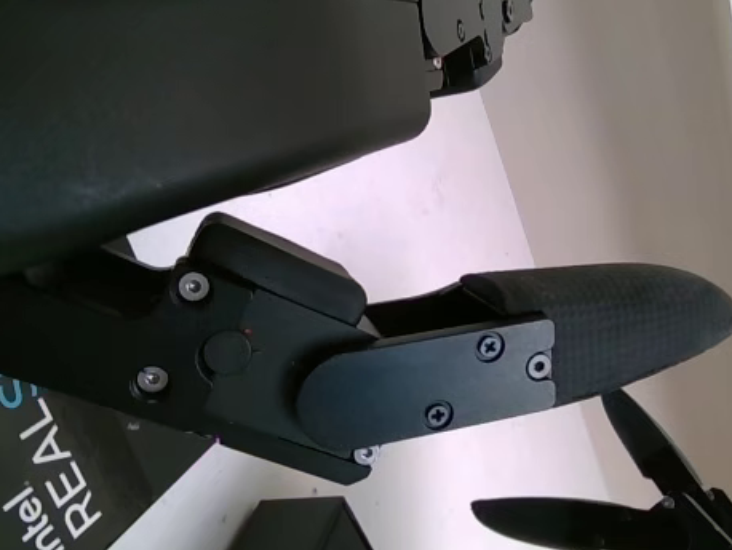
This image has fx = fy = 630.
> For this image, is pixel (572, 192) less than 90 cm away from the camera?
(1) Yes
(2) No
1
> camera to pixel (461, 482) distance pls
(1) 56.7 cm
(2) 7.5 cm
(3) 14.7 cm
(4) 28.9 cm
4
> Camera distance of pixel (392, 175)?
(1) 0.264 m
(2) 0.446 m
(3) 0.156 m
1
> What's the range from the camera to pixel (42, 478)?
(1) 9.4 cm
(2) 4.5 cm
1
